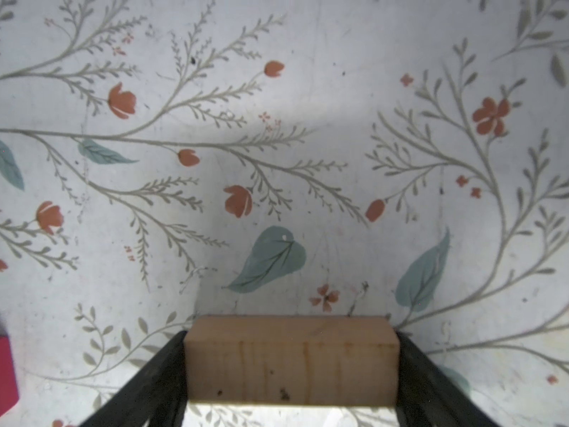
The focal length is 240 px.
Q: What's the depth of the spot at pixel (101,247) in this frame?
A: Somewhere near 100 mm.
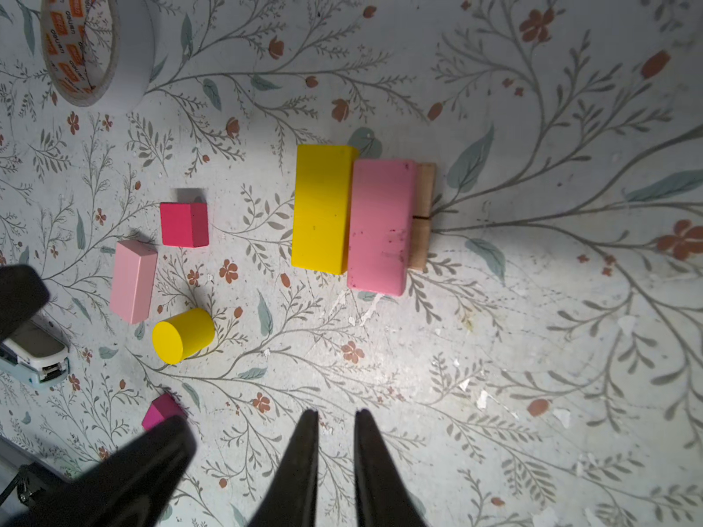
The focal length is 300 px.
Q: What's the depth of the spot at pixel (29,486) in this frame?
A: Somewhere near 358 mm.
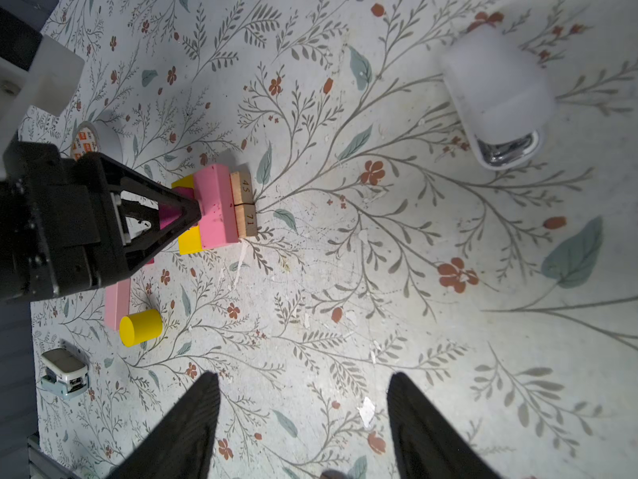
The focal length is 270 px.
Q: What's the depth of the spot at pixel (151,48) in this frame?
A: Somewhere near 287 mm.
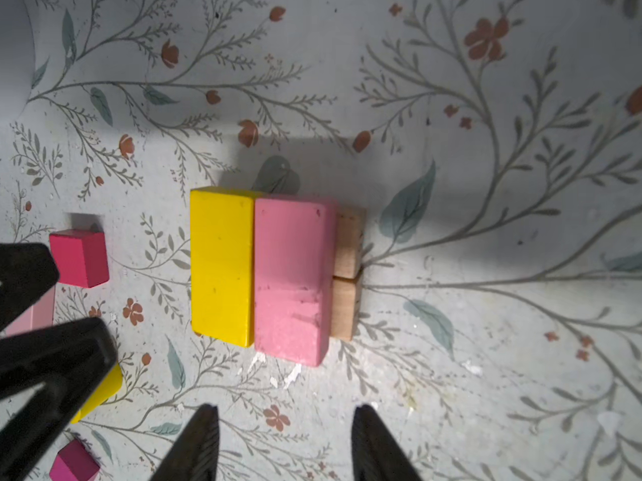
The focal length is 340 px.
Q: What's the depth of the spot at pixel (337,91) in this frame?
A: Somewhere near 137 mm.
